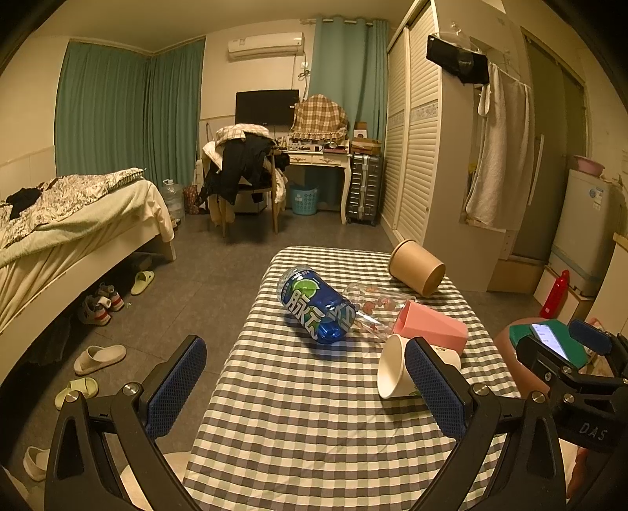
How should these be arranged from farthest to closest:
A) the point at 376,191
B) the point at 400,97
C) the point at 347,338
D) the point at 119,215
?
the point at 376,191
the point at 400,97
the point at 119,215
the point at 347,338

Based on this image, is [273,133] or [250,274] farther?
[273,133]

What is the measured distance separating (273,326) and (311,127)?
2.47 metres

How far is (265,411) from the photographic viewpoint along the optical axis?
220 mm

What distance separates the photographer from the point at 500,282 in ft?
4.35

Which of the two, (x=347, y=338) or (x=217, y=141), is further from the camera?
(x=217, y=141)

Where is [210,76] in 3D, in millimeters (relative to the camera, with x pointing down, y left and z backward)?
(-2468, 1224, -2181)

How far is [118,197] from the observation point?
936 mm

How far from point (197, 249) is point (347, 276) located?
5.282 feet

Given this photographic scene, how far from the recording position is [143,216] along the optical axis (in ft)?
3.89

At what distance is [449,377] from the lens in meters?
0.07

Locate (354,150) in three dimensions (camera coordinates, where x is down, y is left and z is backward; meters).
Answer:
(-1.171, -0.484, -2.158)

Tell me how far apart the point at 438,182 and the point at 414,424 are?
1.24 meters

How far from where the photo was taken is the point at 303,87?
7.124 feet

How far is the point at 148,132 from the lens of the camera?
2545 mm

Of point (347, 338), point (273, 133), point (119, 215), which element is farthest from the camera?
point (273, 133)

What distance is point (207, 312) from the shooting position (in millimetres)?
1135

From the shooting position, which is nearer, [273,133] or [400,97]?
[400,97]

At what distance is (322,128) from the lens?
2.24 meters

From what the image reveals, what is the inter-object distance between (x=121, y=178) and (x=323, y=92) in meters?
2.27

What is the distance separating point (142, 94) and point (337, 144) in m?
2.92

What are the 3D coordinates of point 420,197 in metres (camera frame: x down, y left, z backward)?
(-0.465, -0.751, -1.406)

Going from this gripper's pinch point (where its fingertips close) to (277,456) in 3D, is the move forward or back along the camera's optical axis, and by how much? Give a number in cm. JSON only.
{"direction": "forward", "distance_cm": 4.4}

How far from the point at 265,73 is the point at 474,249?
9.124 ft

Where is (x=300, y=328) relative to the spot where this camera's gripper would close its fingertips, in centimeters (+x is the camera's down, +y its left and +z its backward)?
(5.0, 0.8, -21.2)

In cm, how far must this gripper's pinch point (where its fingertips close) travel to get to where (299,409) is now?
14.7

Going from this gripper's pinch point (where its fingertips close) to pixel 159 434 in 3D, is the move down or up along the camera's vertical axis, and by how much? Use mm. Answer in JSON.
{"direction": "down", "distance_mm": 24}
